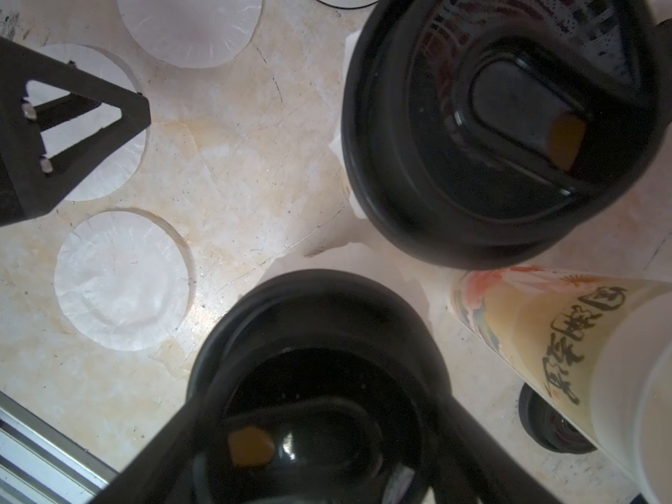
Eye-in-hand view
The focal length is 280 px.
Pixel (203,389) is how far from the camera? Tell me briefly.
Pixel (203,389) appears at a camera distance of 0.097 m.
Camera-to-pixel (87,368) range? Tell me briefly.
Along the camera's viewing axis, pixel (87,368) is 0.244 m out.
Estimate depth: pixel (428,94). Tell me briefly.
Pixel (428,94) has a depth from the camera of 0.063 m.
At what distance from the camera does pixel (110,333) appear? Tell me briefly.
Pixel (110,333) appears at a camera distance of 0.240 m.
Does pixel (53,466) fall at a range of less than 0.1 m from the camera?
Nope.
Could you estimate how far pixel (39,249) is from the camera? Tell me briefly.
In camera coordinates, pixel (39,249) has a depth of 0.224 m.
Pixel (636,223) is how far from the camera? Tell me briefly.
The range from the camera to pixel (636,223) is 0.272 m.
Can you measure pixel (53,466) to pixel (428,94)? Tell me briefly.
The Euclidean distance from pixel (53,466) to pixel (428,94) measures 0.411 m.
